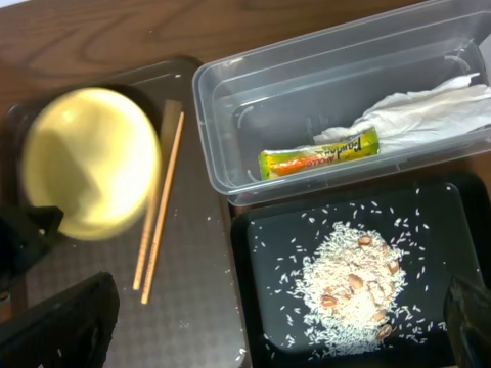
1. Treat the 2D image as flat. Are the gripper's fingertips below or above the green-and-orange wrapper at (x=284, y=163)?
below
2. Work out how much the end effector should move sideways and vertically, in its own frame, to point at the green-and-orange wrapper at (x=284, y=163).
right by 8 mm, down by 63 mm
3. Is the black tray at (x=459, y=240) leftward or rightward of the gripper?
right
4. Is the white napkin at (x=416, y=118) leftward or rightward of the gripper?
right
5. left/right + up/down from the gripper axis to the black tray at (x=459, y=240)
right by 199 mm, down by 137 mm
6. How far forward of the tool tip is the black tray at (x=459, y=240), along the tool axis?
232 mm
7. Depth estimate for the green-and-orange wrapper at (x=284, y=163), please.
370 mm
